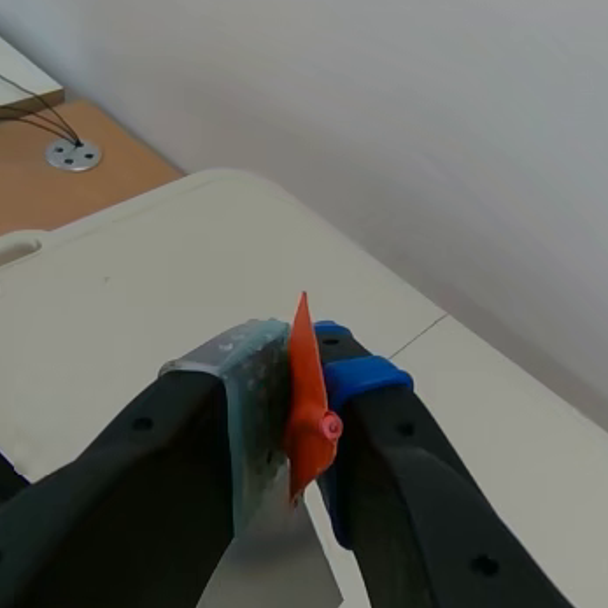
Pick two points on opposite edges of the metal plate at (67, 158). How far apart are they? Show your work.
True size ≈ 7.4 cm
Edge pixels: (46, 153), (100, 158)
Size in the image = sqrt((100 - 46)^2 + (158 - 153)^2) = 54 px
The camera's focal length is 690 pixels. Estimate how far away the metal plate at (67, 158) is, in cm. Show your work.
Depth = focal length * true size / size in the image = 690 * 7.4 / 54 = 94.6 cm
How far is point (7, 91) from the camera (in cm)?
101.3
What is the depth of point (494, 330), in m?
0.749
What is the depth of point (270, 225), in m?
0.625
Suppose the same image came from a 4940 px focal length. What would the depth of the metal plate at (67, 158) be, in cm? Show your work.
Depth = focal length * true size / size in the image = 4940 * 7.4 / 54 = 677.0 cm
